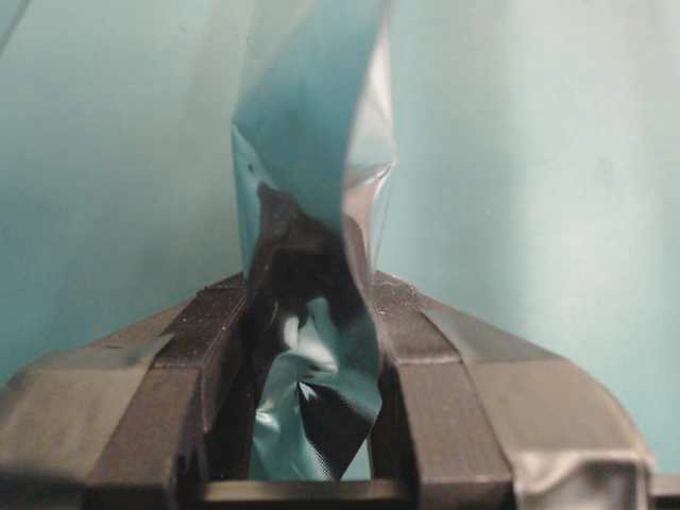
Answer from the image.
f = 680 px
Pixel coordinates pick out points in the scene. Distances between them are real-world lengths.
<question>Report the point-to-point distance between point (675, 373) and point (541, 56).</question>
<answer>0.100 meters</answer>
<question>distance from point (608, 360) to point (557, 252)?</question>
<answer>0.032 meters</answer>
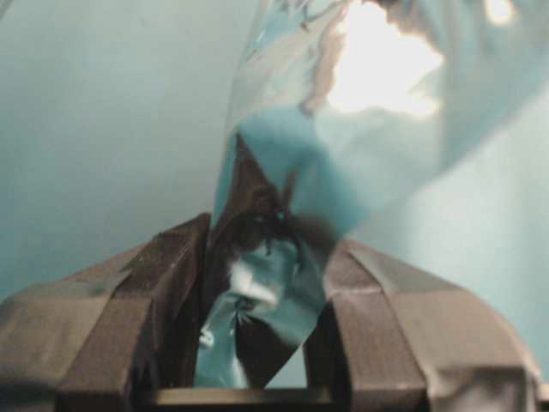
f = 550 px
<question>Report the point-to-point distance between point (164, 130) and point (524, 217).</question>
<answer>0.133 meters</answer>
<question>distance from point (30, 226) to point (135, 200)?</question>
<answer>0.034 meters</answer>
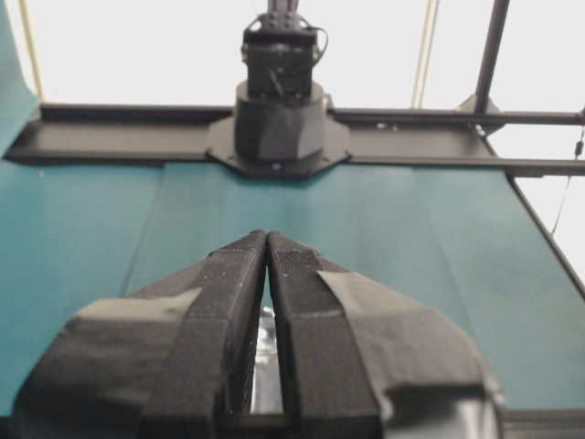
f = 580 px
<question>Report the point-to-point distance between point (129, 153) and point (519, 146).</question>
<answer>0.550 meters</answer>
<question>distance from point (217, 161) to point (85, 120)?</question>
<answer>0.257 meters</answer>
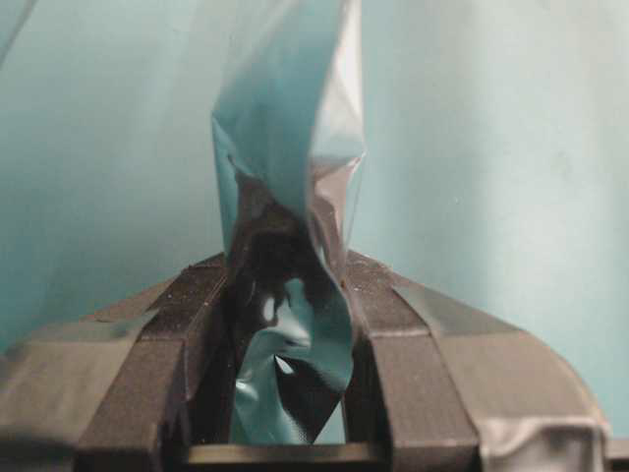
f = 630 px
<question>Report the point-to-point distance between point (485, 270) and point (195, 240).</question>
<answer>0.085 meters</answer>
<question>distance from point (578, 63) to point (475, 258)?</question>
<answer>0.082 meters</answer>
